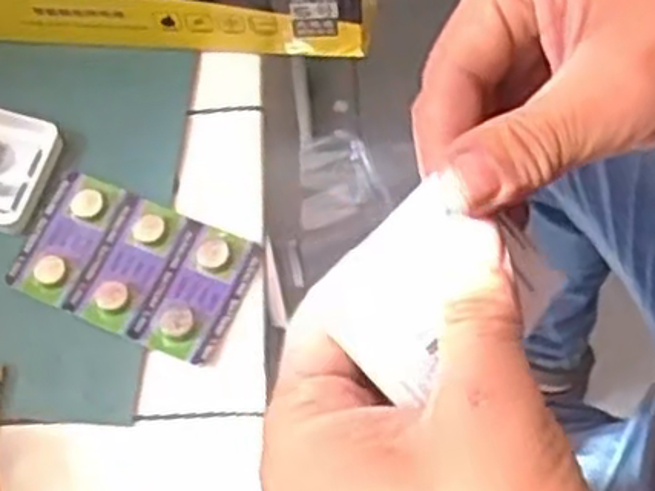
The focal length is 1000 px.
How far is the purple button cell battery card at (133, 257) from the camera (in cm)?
36.1
